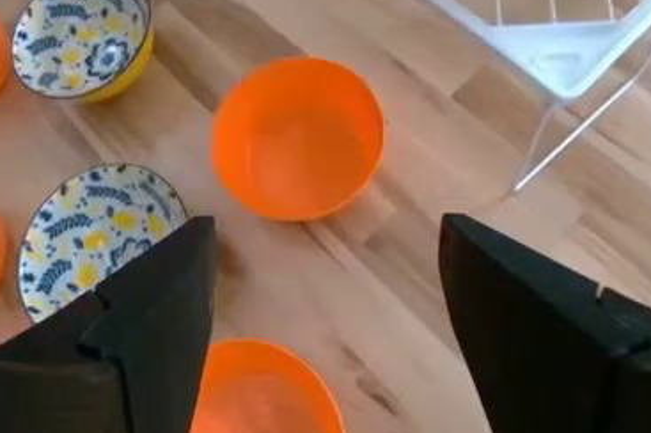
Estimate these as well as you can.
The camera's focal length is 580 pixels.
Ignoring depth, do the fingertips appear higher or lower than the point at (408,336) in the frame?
In the frame, the fingertips appear higher than the point at (408,336).
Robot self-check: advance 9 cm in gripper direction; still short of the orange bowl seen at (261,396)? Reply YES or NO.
YES
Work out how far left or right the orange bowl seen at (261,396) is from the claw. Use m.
Maybe 0.023 m to the left.
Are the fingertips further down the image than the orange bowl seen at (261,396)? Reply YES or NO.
NO.
